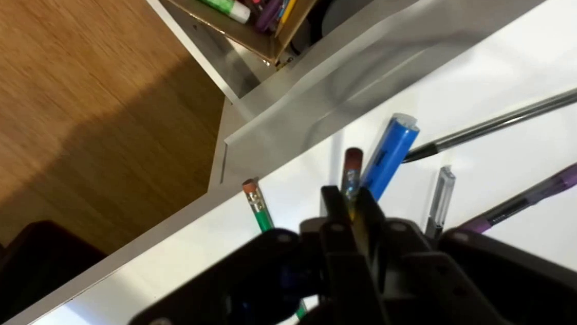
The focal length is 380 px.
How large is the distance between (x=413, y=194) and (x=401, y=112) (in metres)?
0.069

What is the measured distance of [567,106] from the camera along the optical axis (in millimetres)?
264

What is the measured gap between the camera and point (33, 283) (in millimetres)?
992

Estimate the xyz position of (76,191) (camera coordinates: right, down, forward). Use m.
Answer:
(-0.640, 0.088, 1.117)

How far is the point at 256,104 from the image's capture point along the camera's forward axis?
459 mm

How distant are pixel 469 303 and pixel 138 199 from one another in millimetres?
1183

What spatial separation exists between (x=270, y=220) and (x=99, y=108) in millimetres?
874

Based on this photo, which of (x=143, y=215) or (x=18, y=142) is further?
(x=143, y=215)

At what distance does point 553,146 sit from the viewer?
279 millimetres

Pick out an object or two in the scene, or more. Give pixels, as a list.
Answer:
- yellow pencil (352, 171)

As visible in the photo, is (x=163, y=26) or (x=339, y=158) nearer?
(x=339, y=158)

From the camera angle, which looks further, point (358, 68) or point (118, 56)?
point (118, 56)

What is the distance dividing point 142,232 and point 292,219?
3.468ft

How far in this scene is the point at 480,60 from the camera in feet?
0.810

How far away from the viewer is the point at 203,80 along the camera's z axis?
977mm

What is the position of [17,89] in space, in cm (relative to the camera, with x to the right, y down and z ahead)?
(-69.1, -18.7, 94.7)

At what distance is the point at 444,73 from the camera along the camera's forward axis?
0.818ft

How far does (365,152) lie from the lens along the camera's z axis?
27.1 centimetres
